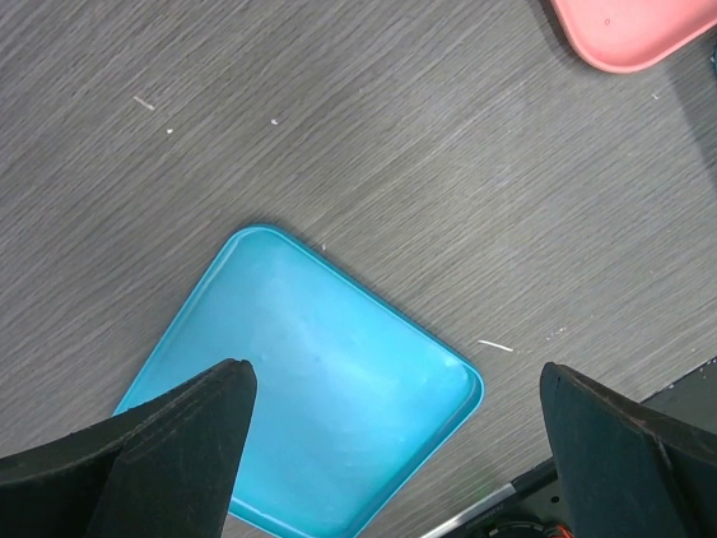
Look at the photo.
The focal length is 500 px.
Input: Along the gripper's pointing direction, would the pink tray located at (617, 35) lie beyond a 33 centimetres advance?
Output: No.
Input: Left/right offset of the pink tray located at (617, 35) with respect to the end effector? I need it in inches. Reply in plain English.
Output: The off-center distance of the pink tray located at (617, 35) from the gripper centerline is 4.5 inches right.
